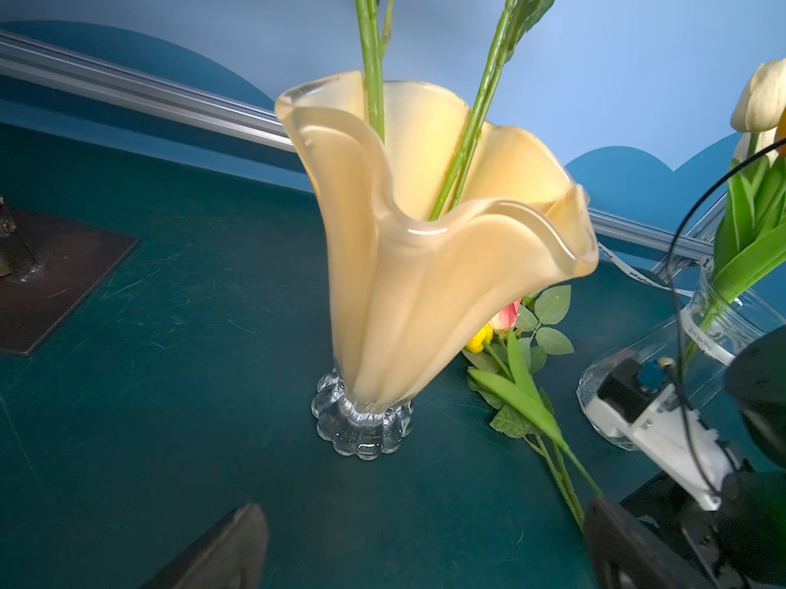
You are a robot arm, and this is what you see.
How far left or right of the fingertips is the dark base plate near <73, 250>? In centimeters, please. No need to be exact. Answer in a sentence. The left/right gap between the gripper fingers and the dark base plate near <73, 250> measures 31 centimeters to the left.
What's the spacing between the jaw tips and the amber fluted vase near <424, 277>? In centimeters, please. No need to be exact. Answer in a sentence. Measured from the fingertips, the amber fluted vase near <424, 277> is 7 centimeters away.
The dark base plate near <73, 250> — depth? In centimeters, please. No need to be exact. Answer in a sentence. The range from the camera to the dark base plate near <73, 250> is 29 centimeters.
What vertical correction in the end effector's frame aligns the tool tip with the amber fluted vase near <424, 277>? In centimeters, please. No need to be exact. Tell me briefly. Move the gripper 4 centimeters up.
